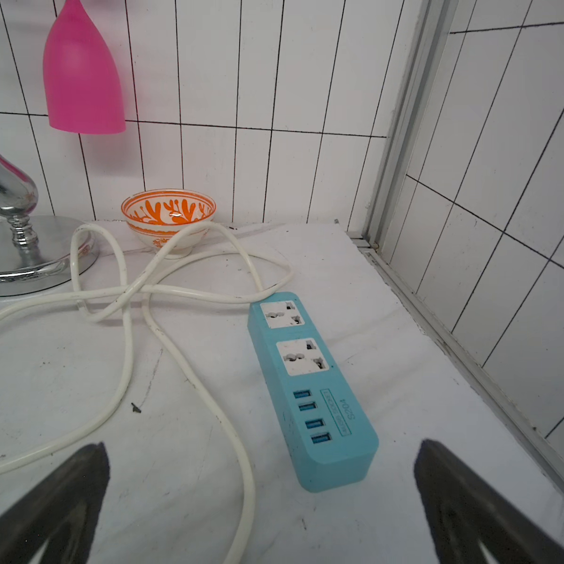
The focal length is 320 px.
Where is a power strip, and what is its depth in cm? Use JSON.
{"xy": [329, 433], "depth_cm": 19.8}
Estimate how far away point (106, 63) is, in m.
0.34
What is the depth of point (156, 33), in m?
0.37
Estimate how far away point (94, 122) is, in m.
0.35
